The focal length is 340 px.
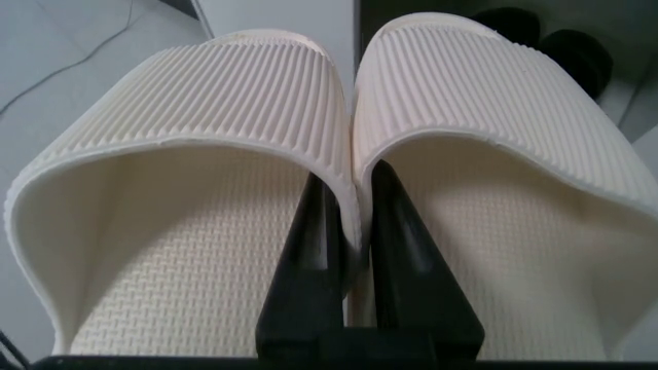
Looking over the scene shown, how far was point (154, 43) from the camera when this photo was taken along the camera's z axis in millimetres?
1160

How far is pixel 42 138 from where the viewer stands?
1.058 m

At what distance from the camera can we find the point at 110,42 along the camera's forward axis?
119.8cm

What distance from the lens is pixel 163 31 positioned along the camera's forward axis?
1.185 meters

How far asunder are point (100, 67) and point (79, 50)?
0.138m

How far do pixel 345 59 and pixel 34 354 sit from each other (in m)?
0.959

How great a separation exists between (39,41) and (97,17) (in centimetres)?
22.4

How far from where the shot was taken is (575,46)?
0.432 m

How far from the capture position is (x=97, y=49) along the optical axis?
3.910 ft

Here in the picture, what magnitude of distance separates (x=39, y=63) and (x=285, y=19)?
50.30 inches

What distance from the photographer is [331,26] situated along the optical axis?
0.372 m

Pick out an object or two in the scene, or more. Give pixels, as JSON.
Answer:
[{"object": "white slippers", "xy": [339, 122]}]

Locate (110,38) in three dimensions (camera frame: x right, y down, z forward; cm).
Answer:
(-77.1, -51.3, 120.9)

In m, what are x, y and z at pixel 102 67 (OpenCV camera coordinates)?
(-0.763, -0.391, 1.152)

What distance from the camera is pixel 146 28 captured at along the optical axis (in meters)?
1.204
